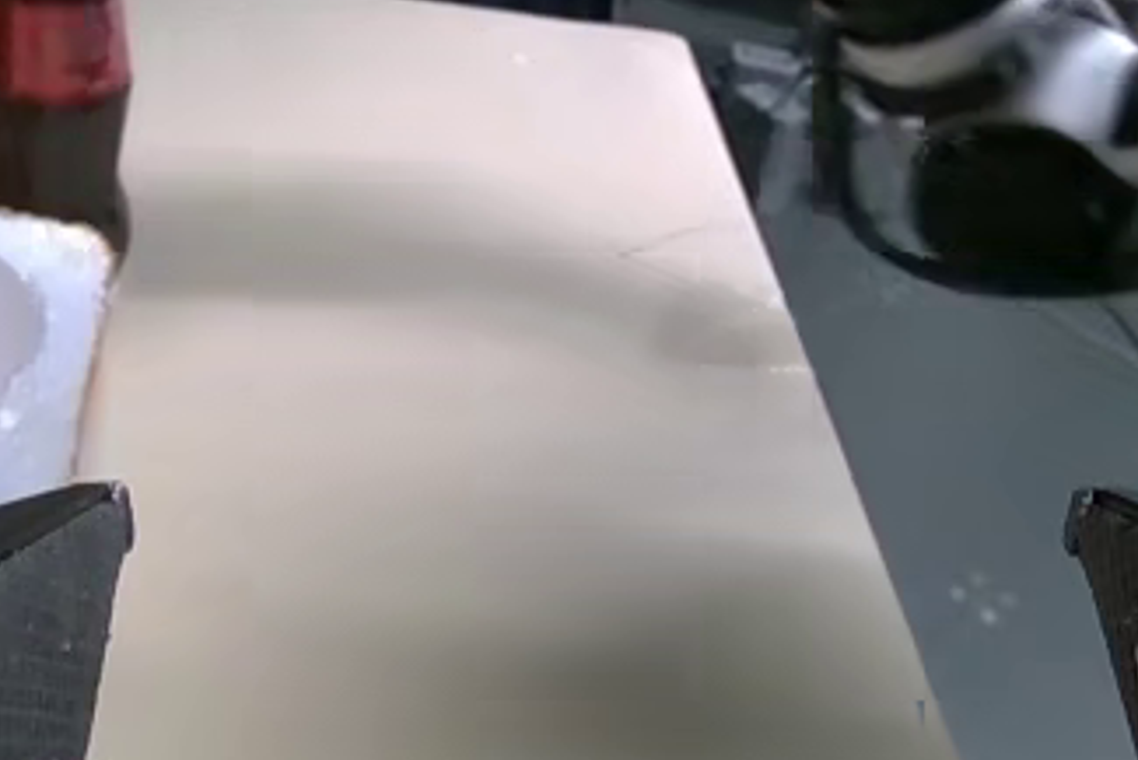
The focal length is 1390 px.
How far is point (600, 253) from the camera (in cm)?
56.1
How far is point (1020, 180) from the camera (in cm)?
39.4
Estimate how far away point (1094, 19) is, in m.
0.393
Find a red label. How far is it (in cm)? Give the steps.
Pixel: (29, 50)
Edges: (43, 103), (48, 2)
Apparent size = √((48 - 43)² + (103 - 2)²) = 101 px
Real size ≈ 3.1 cm
Distance from the camera = focal length × real size / apparent size = 1390 × 3.1 / 101 = 42.7 cm
